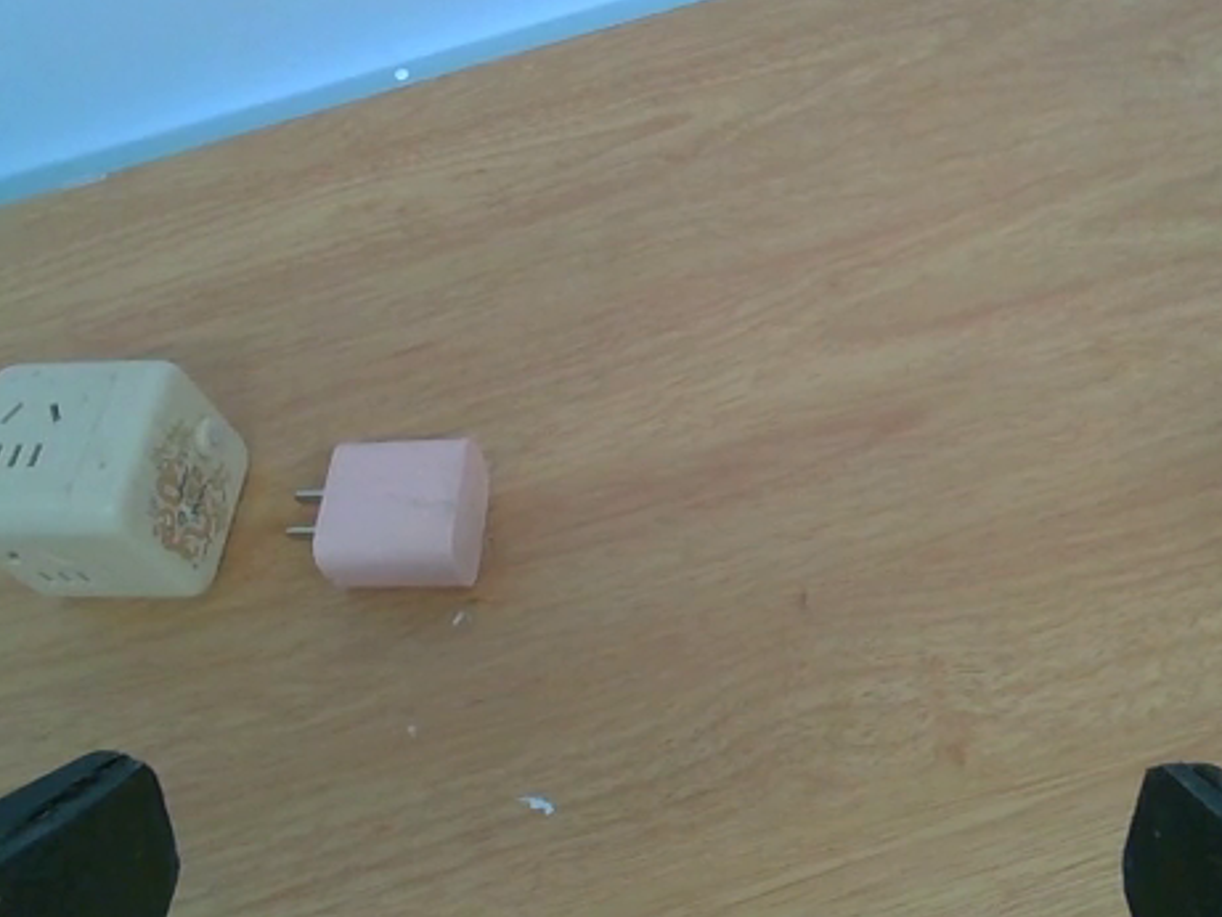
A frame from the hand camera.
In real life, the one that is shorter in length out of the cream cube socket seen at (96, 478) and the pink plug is the pink plug.
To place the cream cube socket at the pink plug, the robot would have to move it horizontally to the right in the image.
